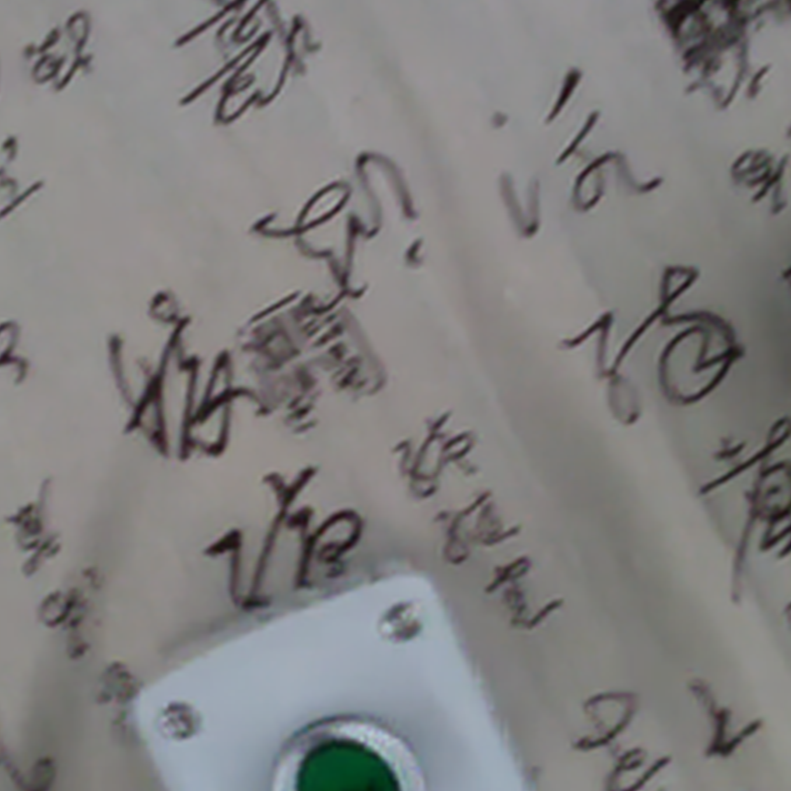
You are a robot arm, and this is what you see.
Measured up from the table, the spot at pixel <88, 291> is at 0.0 centimetres.
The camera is 29.6 centimetres above the table.
